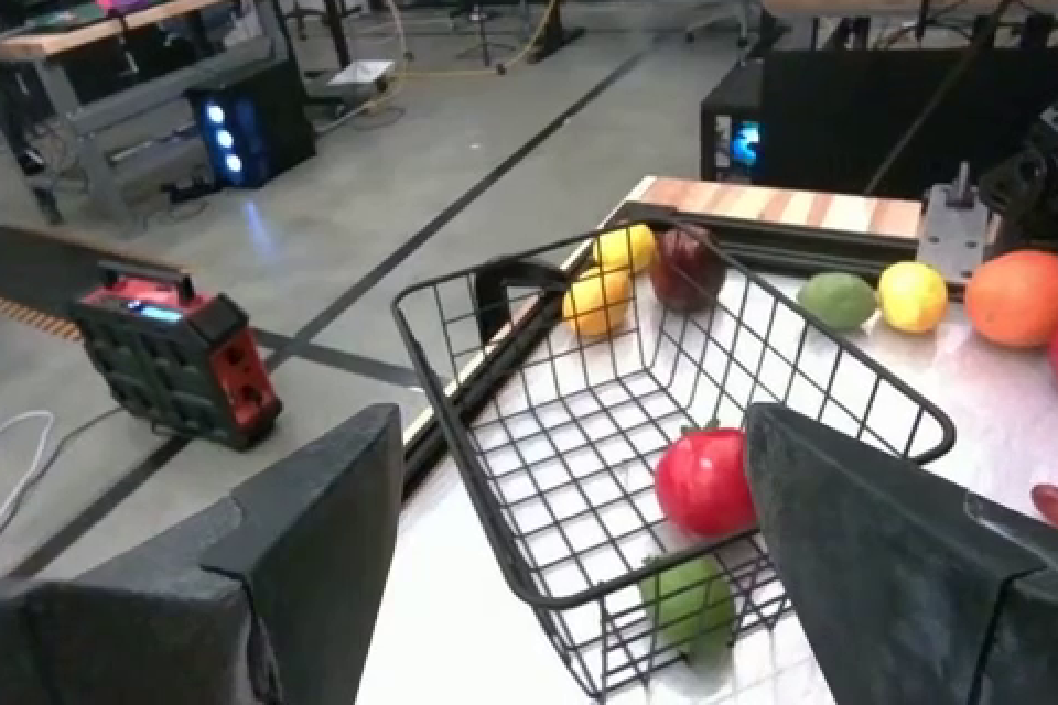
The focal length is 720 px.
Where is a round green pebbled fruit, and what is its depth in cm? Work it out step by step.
Location: (836, 298)
Opposite edges: (812, 279), (868, 318)
Size in the image = √((868 − 812)² + (318 − 279)²) = 68 px
Real size ≈ 5.3 cm
Distance = focal length × real size ÷ size in the image = 720 × 5.3 ÷ 68 = 56.1 cm
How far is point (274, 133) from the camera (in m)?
3.493
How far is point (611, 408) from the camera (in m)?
0.554
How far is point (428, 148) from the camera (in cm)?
362.0
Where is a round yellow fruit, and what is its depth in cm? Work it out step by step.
Location: (913, 296)
Opposite edges: (912, 263), (912, 331)
Size in the image = 331 − 263 = 68 px
Real size ≈ 5.5 cm
Distance = focal length × real size ÷ size in the image = 720 × 5.5 ÷ 68 = 58.2 cm
